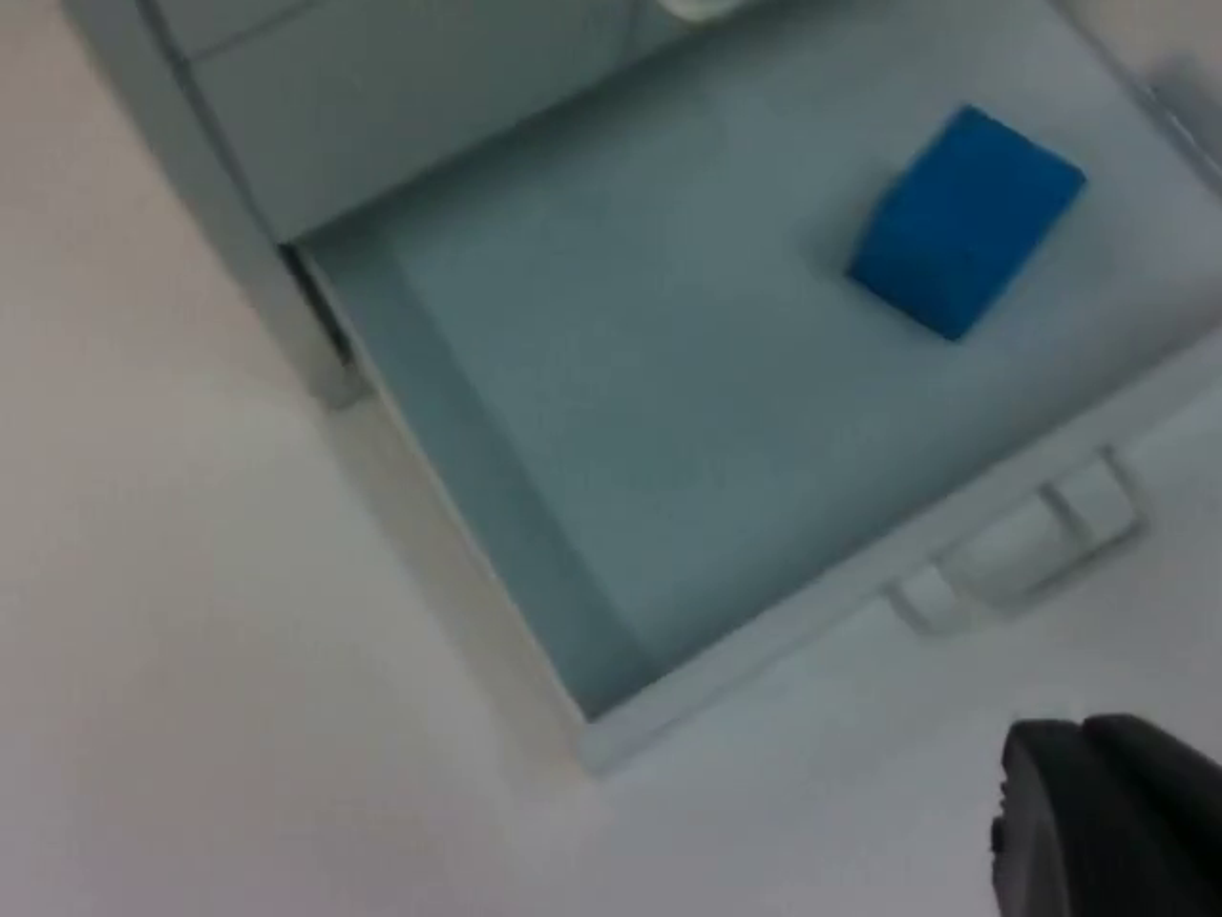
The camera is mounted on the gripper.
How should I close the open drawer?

Push its front gently inward

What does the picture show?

An open, pale drawer on a light surface holds a single blue block, with part of a dark gripper at the lower right.

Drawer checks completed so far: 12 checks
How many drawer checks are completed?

12 checks

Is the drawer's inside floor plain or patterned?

Plain

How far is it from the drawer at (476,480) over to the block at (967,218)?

about 0.185 meters

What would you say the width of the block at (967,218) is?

about 0.049 meters

